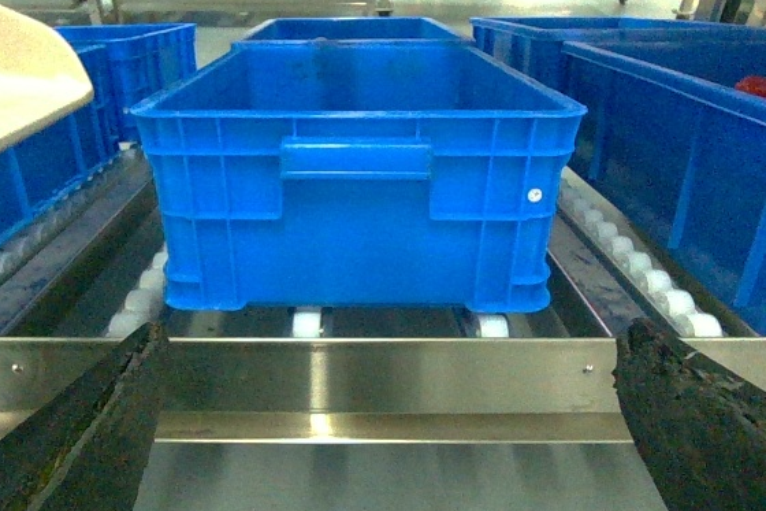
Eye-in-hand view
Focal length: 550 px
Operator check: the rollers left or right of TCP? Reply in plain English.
To center on the rollers, the arm must translate left.
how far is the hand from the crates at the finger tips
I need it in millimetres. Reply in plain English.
The gap from the gripper tips to the crates is around 279 mm.
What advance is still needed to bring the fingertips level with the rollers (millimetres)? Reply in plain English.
For the fingertips to be even with the rollers, the arm must advance 262 mm.
